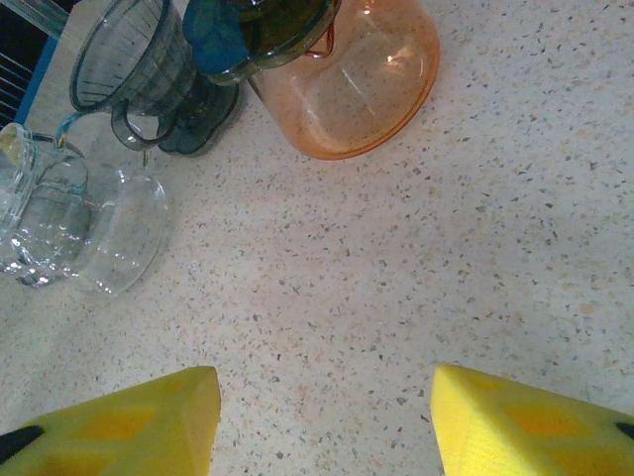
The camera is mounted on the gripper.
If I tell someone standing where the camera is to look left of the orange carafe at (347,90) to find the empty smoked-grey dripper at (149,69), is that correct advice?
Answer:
yes
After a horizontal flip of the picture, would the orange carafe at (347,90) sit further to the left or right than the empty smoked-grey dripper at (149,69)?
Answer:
left
